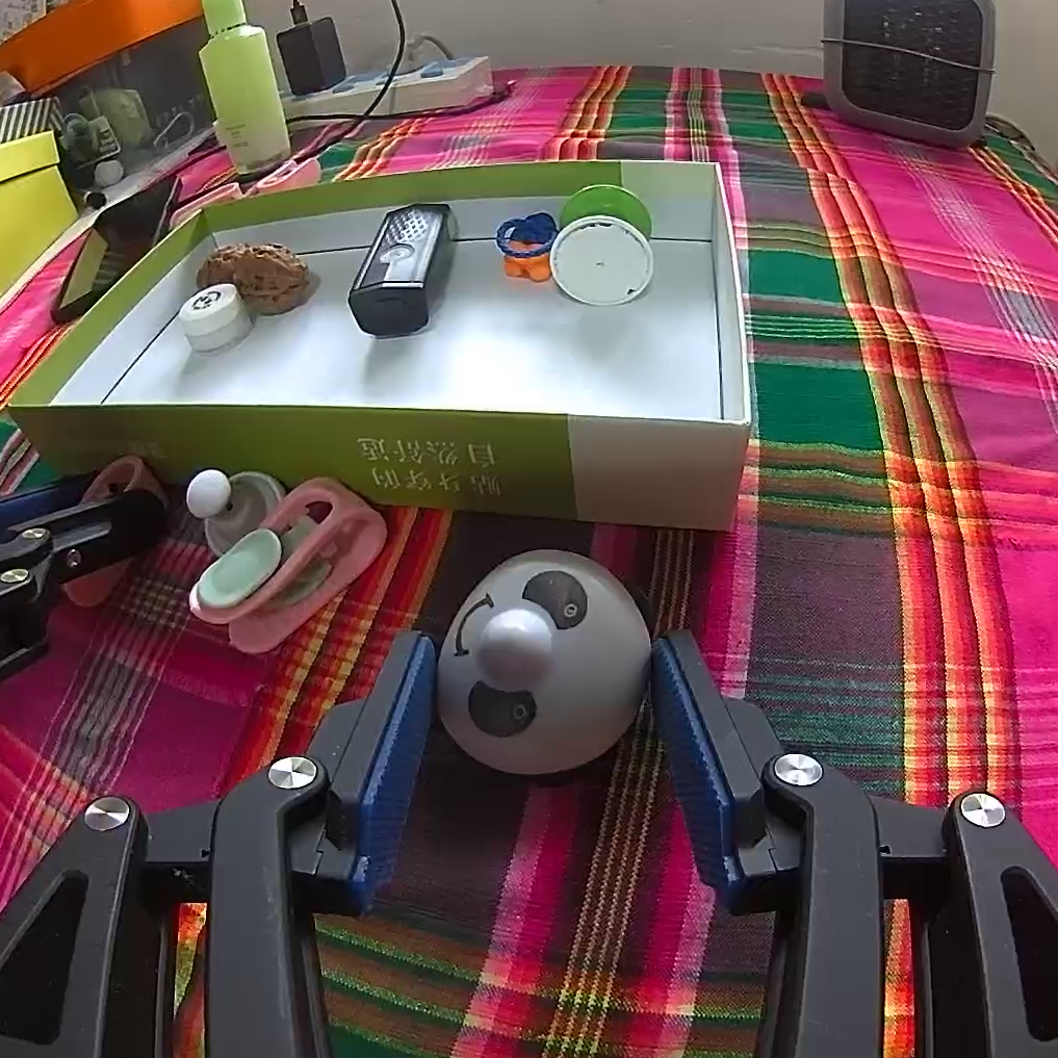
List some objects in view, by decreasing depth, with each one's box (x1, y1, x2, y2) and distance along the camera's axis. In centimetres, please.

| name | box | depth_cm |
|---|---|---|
| black rectangular device | [277, 17, 346, 97] | 42.8 |
| white power strip | [283, 56, 494, 120] | 41.0 |
| black smartphone | [52, 172, 178, 325] | 33.6 |
| round white lid | [178, 283, 240, 336] | 21.7 |
| black rectangular device | [349, 205, 458, 337] | 20.0 |
| round white lid | [550, 215, 654, 306] | 19.7 |
| green and white box | [10, 161, 751, 530] | 18.8 |
| pink plastic clip | [189, 478, 387, 653] | 14.5 |

